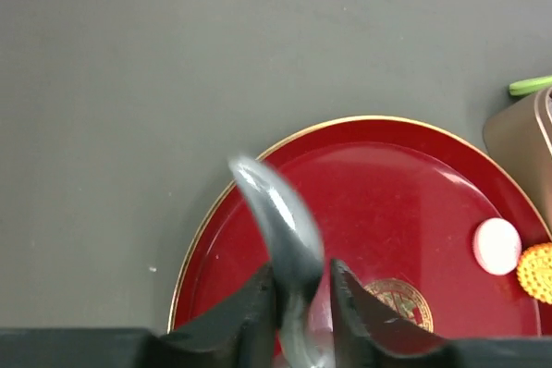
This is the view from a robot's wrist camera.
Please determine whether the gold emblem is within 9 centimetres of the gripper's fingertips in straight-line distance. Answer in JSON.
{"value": false}

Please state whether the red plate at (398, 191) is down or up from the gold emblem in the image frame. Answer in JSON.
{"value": "up"}

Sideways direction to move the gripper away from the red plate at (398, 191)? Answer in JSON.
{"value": "left"}

